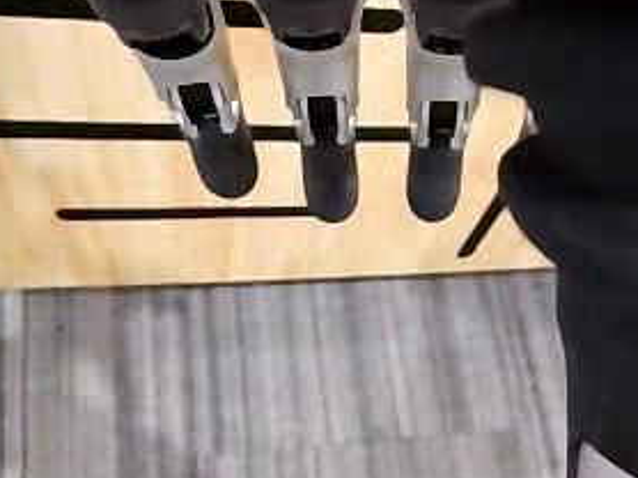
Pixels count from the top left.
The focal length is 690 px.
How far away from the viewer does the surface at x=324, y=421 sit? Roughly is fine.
Maybe 62 cm.
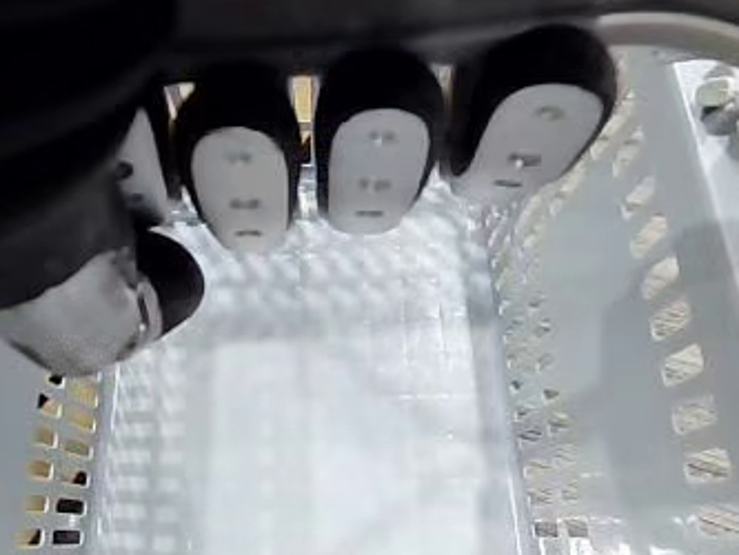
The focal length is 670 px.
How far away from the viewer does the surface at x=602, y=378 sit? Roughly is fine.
Maybe 23 cm.
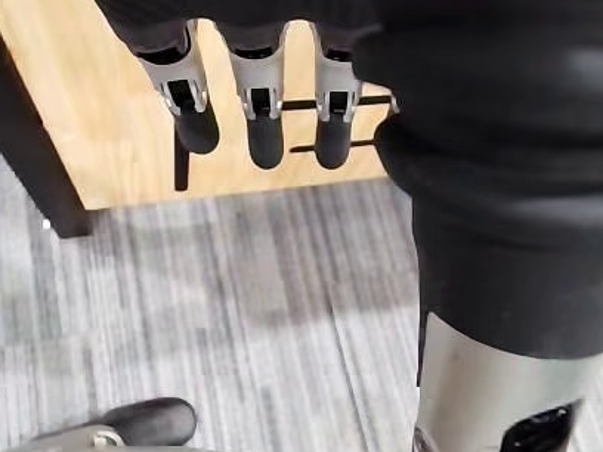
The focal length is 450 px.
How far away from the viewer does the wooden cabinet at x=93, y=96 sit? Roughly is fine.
Maybe 37 cm.
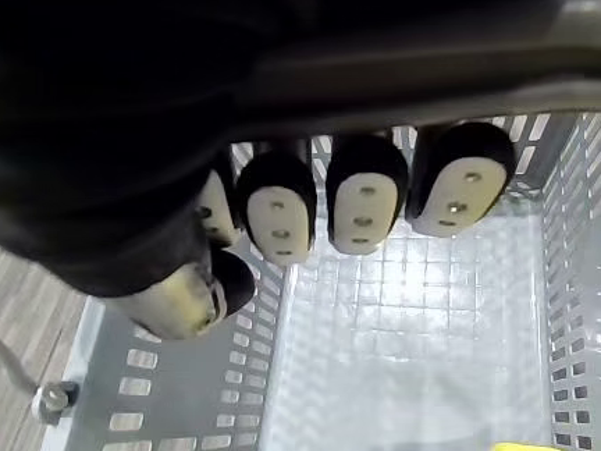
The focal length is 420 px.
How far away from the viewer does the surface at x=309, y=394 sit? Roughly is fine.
Maybe 33 cm.
